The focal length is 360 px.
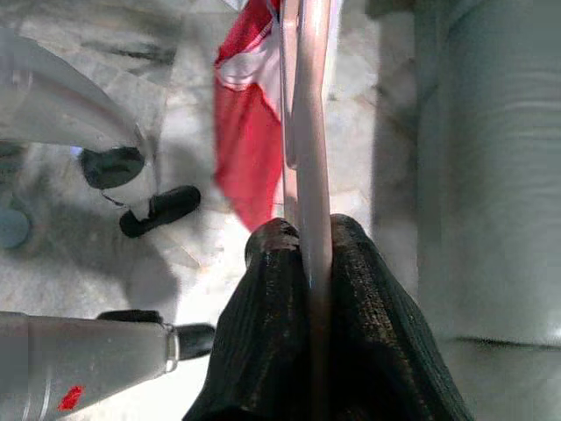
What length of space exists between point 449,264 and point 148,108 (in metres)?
0.75

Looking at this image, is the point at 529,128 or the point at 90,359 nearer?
the point at 90,359

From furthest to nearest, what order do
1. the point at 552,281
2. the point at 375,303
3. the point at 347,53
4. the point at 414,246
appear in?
1. the point at 347,53
2. the point at 414,246
3. the point at 552,281
4. the point at 375,303

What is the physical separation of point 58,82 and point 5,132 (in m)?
0.07

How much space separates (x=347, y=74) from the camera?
945 millimetres

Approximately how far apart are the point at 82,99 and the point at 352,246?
40.6 cm

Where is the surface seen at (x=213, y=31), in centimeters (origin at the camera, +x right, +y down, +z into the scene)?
(-18.5, -47.9, 95.0)

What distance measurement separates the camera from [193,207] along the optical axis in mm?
782

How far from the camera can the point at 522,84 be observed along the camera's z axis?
49.3 centimetres

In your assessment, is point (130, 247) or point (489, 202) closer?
point (489, 202)

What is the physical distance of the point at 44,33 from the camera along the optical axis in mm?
925

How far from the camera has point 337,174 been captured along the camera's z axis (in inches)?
33.84

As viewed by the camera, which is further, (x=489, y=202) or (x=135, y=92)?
(x=135, y=92)

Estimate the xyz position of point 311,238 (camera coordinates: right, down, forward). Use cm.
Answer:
(0.6, 0.6, 7.2)

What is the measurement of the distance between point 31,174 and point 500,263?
92.8 cm

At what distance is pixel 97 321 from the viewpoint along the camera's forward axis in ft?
1.06

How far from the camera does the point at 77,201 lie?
783mm

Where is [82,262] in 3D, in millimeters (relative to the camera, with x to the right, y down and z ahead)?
(-421, 115, 743)

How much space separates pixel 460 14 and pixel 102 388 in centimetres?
74.0

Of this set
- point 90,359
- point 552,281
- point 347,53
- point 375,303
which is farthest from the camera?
point 347,53

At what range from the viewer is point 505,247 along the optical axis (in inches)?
17.50

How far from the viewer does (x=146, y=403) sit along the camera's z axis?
674 mm

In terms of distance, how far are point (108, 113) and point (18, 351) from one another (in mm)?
280
